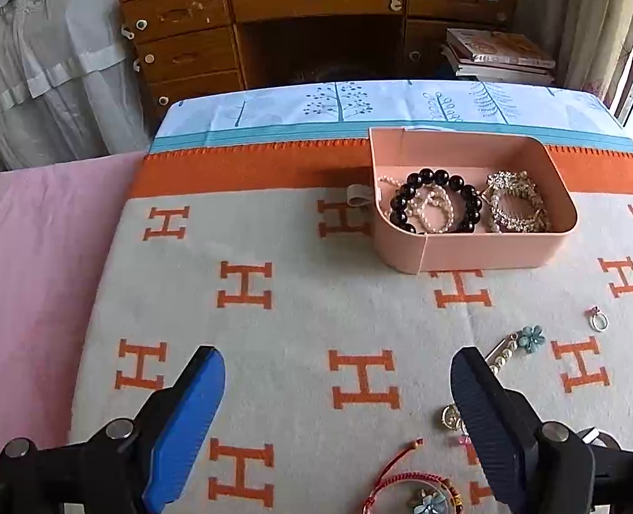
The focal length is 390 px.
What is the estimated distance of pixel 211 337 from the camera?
287 mm

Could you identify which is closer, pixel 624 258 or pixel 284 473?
pixel 284 473

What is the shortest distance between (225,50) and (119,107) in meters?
0.426

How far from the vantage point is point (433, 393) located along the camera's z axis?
24.7 centimetres

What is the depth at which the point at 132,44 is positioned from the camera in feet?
3.526

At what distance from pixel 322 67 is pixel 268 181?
1.162 m

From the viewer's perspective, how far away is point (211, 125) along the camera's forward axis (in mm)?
457

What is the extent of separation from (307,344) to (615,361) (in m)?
0.254

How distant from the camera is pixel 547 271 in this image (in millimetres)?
292

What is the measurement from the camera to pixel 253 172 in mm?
391

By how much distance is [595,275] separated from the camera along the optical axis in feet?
0.930

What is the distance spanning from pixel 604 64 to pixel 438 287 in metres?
0.695

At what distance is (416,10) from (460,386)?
1.117 m

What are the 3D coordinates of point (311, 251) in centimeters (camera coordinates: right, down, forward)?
(-0.4, -0.4, 32.7)

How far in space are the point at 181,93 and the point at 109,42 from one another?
0.324 m

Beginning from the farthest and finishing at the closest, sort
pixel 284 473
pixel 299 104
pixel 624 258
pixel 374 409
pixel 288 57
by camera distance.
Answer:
pixel 288 57
pixel 299 104
pixel 624 258
pixel 374 409
pixel 284 473

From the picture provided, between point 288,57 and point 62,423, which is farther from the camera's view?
point 288,57

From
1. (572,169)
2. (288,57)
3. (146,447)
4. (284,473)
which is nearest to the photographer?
(146,447)

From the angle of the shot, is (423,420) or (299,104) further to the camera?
(299,104)

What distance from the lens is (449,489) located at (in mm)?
201

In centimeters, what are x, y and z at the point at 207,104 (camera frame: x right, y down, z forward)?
(-15.4, -21.2, 49.2)

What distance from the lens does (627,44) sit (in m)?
0.476

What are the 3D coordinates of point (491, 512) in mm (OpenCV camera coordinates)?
(112, 168, 191)
